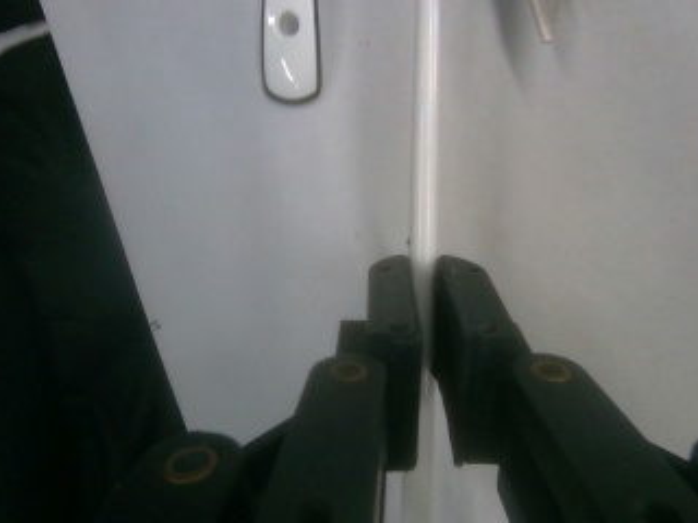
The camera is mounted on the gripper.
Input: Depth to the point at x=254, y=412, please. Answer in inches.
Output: Depth: 5.6 inches.
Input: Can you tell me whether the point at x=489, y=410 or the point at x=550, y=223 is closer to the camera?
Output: The nearer one is the point at x=489, y=410.
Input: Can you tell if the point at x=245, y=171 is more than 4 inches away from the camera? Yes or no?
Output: Yes
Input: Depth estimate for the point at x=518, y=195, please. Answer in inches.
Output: Looks like 5.4 inches.
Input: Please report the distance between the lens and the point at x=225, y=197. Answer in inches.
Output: Its depth is about 5.8 inches.
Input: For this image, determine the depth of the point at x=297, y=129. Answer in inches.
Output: 5.7 inches from the camera.
